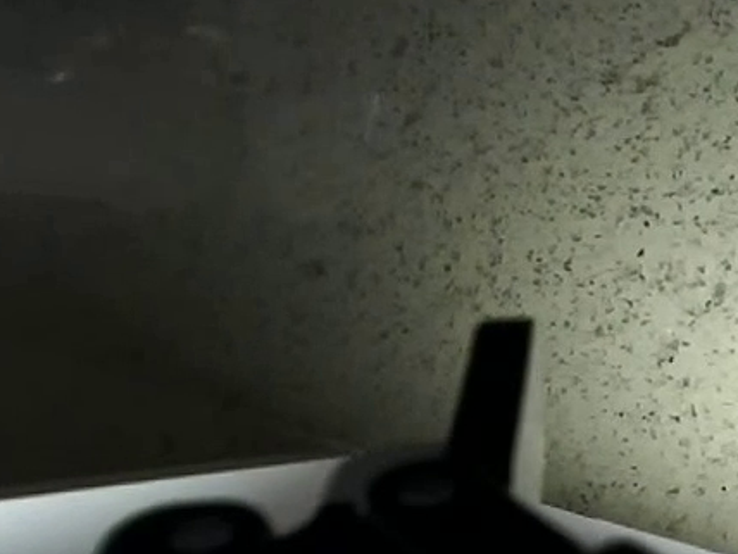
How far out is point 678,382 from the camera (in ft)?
1.702

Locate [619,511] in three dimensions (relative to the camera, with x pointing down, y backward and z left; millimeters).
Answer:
(101, -537, -107)

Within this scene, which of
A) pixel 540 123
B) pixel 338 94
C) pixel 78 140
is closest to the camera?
pixel 540 123

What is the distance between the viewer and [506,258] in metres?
0.580

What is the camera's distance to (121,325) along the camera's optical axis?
30.00 inches

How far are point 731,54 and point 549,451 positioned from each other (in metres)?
0.193

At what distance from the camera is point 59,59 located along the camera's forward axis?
0.805 meters

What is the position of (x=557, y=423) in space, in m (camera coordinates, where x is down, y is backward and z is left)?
(0.065, -0.559, -0.084)

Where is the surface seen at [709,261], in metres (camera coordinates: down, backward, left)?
(-0.006, -0.511, -0.140)

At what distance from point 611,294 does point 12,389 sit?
425 mm

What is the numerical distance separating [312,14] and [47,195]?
228mm

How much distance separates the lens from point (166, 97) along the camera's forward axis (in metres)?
0.742

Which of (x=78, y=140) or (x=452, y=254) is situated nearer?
(x=452, y=254)

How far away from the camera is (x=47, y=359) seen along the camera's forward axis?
0.805 metres

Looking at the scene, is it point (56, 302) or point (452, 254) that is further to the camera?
point (56, 302)

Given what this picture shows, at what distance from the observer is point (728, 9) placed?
507mm

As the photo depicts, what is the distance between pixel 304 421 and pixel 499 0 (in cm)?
23.4

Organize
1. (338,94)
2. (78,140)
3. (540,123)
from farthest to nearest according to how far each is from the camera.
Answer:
1. (78,140)
2. (338,94)
3. (540,123)

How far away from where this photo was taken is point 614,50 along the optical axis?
54.4cm

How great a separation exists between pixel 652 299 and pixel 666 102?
0.278 ft

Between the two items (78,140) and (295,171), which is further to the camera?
(78,140)

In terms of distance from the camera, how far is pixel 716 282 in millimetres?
508

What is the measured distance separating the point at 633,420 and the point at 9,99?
476 mm
